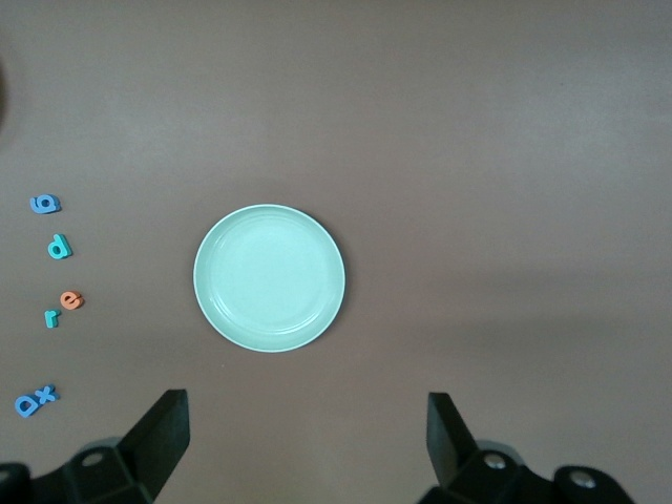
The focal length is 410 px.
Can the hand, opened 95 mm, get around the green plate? nope
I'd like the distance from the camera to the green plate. around 552 mm
